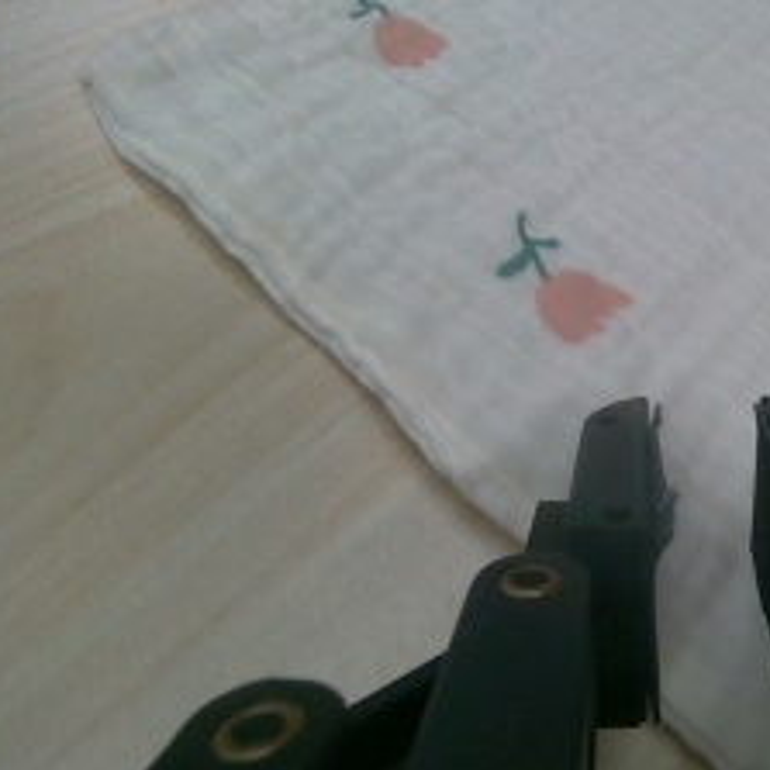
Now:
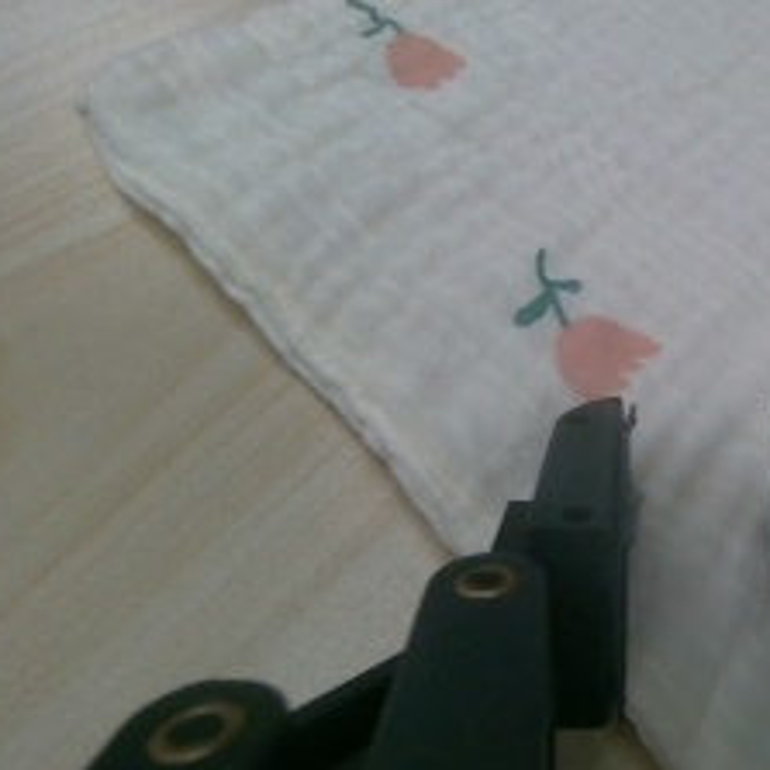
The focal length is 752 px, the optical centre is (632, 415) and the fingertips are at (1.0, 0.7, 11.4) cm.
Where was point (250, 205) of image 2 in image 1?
[247, 171]
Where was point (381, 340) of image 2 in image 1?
[372, 291]
